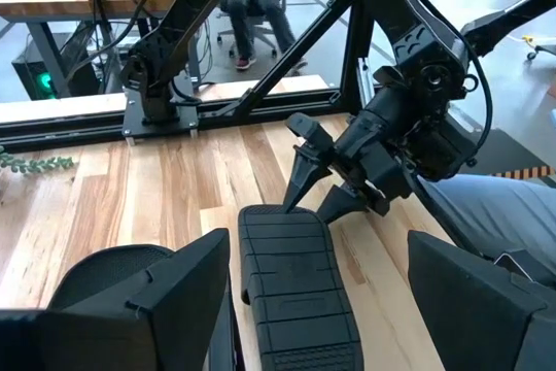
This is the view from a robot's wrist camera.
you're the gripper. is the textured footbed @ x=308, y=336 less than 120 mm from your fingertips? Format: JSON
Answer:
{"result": false}
